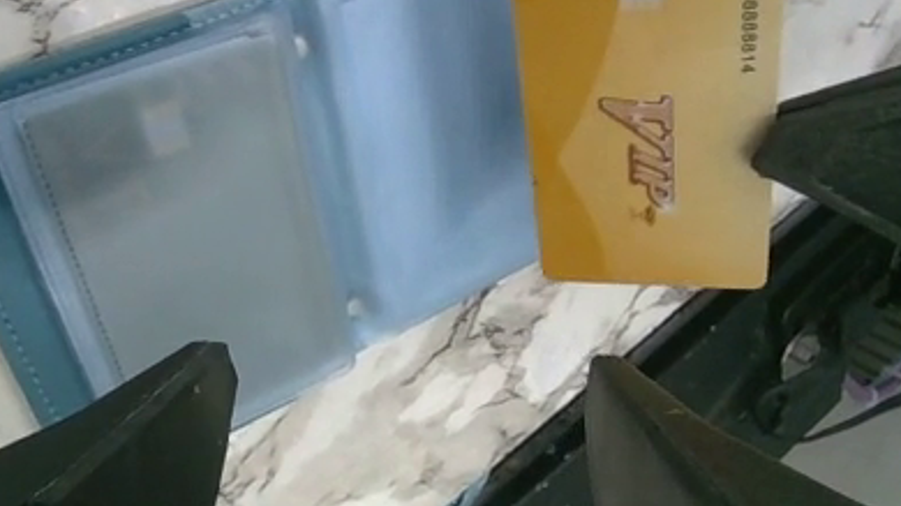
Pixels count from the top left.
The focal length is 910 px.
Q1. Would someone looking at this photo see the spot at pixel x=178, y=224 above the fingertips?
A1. Yes.

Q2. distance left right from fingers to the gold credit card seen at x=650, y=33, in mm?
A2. 50 millimeters to the right.

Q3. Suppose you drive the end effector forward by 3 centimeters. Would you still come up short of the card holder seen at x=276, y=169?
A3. Yes.

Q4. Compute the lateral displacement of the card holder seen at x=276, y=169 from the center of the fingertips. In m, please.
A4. 0.030 meters to the left.

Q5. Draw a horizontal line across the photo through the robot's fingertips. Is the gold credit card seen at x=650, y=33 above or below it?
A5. Above.

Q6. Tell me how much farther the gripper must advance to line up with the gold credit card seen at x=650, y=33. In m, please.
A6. About 0.074 meters.

